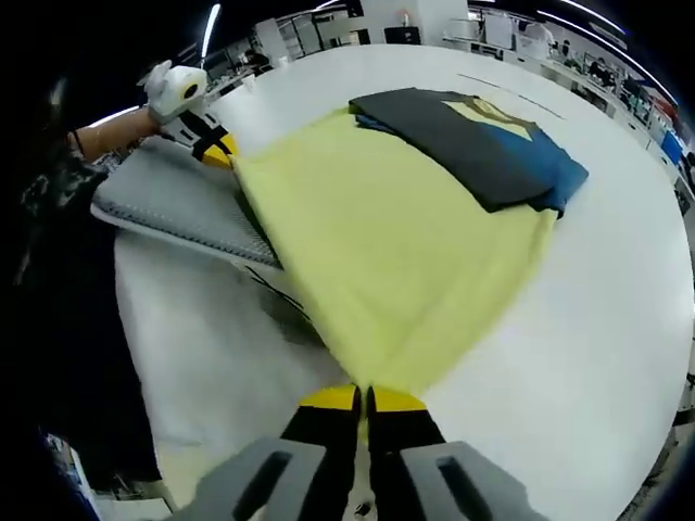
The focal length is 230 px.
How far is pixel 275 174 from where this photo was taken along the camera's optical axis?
0.221 meters

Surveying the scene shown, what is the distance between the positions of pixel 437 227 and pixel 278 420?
7.06 inches

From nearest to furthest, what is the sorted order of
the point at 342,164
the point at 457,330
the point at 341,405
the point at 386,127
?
the point at 341,405
the point at 457,330
the point at 342,164
the point at 386,127

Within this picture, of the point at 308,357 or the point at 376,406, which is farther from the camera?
the point at 308,357

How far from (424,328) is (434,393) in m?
0.040

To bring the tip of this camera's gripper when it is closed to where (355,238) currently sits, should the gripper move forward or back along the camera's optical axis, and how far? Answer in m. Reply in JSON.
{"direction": "forward", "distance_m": 0.043}

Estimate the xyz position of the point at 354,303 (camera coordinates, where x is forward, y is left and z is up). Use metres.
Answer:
(0.141, 0.003, -0.016)

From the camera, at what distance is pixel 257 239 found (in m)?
0.179

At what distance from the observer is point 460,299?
13.4 centimetres

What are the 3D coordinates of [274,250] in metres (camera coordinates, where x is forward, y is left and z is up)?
(0.171, 0.067, 0.021)

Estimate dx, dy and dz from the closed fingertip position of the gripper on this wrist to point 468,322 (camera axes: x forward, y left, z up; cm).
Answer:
(0.0, -5.6, 2.7)

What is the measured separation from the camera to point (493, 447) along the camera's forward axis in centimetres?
9.5

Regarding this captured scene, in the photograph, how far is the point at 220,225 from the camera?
15.7 cm

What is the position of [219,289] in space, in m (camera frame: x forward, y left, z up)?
(0.183, 0.127, -0.011)

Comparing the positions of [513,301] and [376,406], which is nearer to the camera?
[376,406]

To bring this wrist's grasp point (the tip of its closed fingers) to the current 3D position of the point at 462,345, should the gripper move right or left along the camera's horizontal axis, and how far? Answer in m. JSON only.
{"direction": "right", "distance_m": 0.051}

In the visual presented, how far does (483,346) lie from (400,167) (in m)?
0.171

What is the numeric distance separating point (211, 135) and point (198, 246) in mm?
204

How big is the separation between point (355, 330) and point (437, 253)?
7.8 cm

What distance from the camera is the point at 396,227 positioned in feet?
0.557

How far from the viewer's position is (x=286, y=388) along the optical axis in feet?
0.442

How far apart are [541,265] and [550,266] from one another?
11 mm

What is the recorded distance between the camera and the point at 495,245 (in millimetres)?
148

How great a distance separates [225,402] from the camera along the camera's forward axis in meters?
0.135

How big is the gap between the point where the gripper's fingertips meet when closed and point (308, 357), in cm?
4.7

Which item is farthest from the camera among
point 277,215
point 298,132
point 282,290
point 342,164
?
point 298,132

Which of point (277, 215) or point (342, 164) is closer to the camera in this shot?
point (277, 215)
